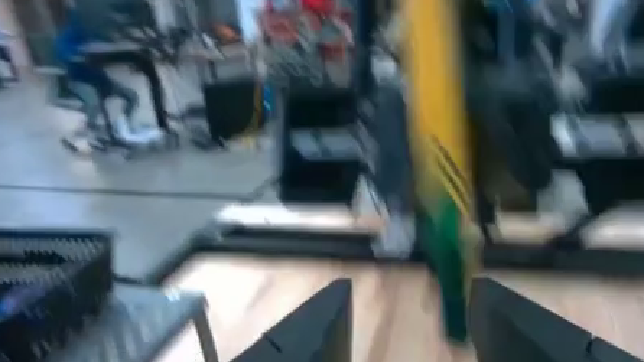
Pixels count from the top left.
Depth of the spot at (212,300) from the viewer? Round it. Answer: Approximately 63 centimetres.
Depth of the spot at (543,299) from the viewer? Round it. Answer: Approximately 54 centimetres.
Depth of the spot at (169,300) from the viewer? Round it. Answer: Approximately 38 centimetres.
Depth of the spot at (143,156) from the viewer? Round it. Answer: Approximately 481 centimetres.
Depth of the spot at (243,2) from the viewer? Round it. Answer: Approximately 500 centimetres.
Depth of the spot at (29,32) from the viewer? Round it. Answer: Approximately 512 centimetres.
